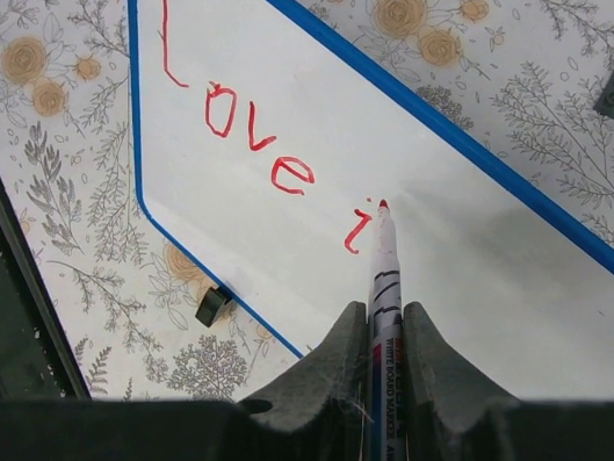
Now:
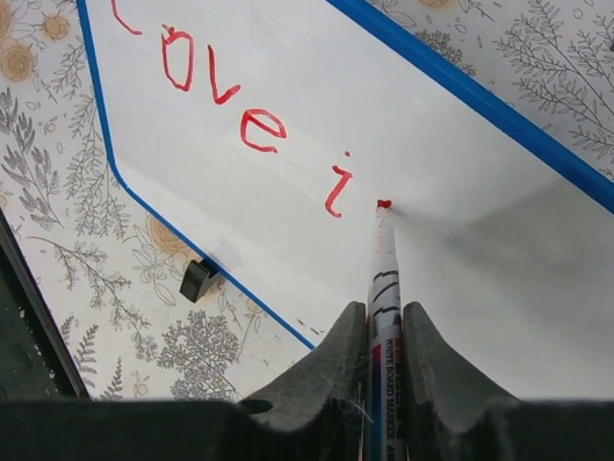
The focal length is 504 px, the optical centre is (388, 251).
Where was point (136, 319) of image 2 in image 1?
[149, 342]
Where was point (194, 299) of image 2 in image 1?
[209, 323]
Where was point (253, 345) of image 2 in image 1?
[261, 369]
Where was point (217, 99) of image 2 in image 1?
[252, 146]
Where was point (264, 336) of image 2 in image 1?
[271, 360]
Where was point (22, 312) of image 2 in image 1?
[37, 333]
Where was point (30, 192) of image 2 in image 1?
[53, 218]
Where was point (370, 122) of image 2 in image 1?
[394, 173]
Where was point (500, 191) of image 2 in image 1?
[504, 234]
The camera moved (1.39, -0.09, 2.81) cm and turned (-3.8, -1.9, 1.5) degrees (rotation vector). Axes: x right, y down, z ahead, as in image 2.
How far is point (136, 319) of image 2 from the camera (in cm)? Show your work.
Match in image 1: (149, 342)
Lens distortion: small
Without the rotation = (149, 342) rotated by (3.8, 1.9, -1.5) degrees = (173, 313)
Shift in x = 173 - 136 = 37 px
Pixels from centre = 173 - 388 = -215 px
Depth = (focal length * move right - pixels from centre * move ahead) / shift = (504 * 1.39 - (-215) * 2.81) / 37 = (700.56 - (-604.15)) / 37 = 1304.71 / 37 = 35.3 cm
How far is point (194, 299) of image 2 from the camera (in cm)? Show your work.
Match in image 1: (209, 323)
Lens distortion: small
Without the rotation = (209, 323) rotated by (3.8, 1.9, -1.5) degrees = (230, 293)
Shift in x = 230 - 194 = 36 px
Pixels from centre = 230 - 388 = -158 px
Depth = (focal length * move right - pixels from centre * move ahead) / shift = (504 * 1.39 - (-158) * 2.81) / 36 = (700.56 - (-443.98)) / 36 = 1144.54 / 36 = 31.8 cm
